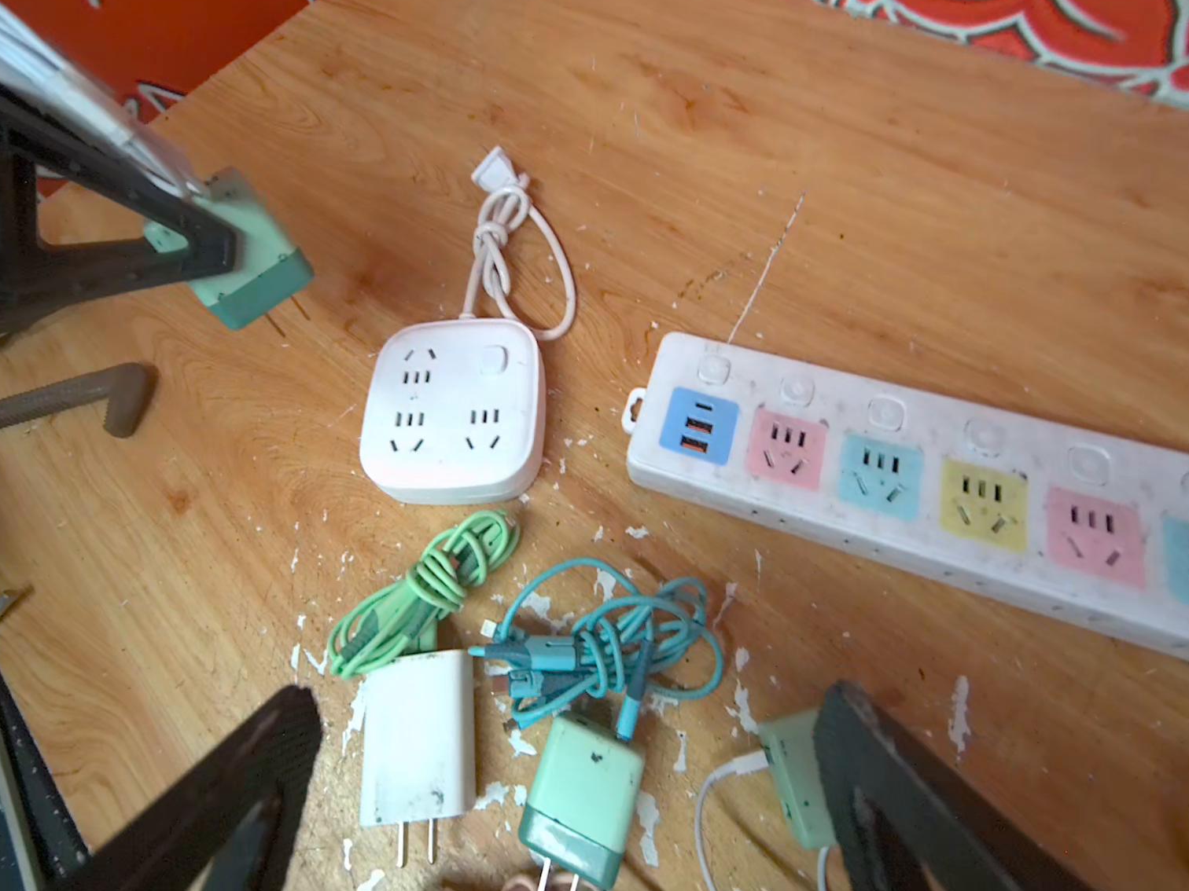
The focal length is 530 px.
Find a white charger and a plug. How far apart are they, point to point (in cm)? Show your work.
White charger: at (417, 735), depth: about 22.7 cm
Plug: at (251, 275), depth: about 21.0 cm
Gap in the image plane: about 19.1 cm
Depth gap = 22.7 - 21.0 = 1.7 cm
Straight-line distance = sqrt(gap in the image plane^2 + depth gap^2) = sqrt(19.1^2 + 1.7^2) = 19.2 cm
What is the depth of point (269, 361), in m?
0.359
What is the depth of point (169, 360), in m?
0.372
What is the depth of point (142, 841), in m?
0.061
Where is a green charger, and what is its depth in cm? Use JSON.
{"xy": [585, 785], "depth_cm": 21.0}
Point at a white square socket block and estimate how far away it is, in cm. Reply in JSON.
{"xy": [454, 409], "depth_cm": 28.9}
